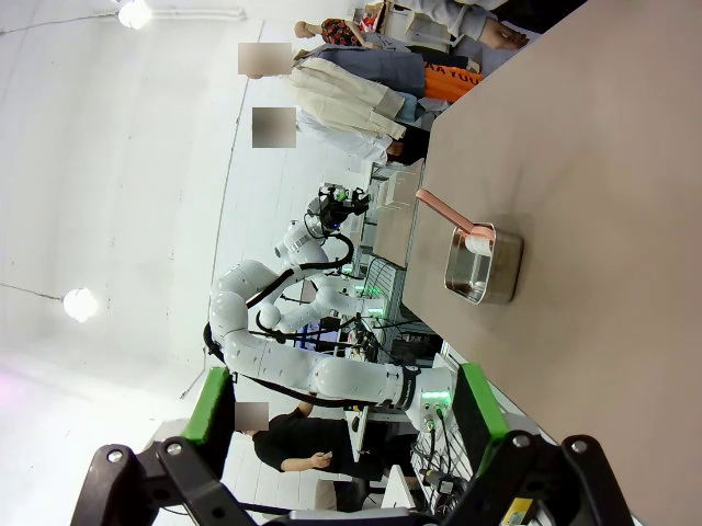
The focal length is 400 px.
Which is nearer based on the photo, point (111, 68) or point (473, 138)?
point (473, 138)

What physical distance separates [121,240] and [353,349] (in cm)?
326.1

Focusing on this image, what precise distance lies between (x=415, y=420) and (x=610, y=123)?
915 millimetres

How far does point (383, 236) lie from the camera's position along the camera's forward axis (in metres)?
2.71

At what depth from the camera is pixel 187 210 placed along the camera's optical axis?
4316 mm

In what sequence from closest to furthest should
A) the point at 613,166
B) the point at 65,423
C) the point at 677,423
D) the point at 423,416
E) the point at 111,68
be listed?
the point at 677,423 < the point at 613,166 < the point at 423,416 < the point at 65,423 < the point at 111,68

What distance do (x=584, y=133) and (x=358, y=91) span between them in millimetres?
1449

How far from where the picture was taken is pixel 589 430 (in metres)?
0.35

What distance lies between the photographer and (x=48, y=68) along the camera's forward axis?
3516 mm

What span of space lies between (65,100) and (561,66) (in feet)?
17.57

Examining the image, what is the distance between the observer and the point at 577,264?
43.7 cm

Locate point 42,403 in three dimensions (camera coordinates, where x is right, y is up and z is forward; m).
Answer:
(-3.155, -1.360, 2.997)

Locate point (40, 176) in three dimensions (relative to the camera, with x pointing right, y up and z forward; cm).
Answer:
(-390.6, 116.7, 378.1)

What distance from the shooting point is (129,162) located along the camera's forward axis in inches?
160.73

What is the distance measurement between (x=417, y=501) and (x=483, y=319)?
75.7 cm

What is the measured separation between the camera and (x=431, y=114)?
1889 millimetres

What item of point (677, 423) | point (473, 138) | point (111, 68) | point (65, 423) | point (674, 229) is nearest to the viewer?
point (677, 423)

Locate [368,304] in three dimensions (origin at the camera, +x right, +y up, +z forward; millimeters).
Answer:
(88, -193, 2260)

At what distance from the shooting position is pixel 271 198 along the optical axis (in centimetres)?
451.6

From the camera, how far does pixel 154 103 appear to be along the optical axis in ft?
13.22

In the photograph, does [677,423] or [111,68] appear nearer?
[677,423]

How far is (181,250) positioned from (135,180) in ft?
3.37
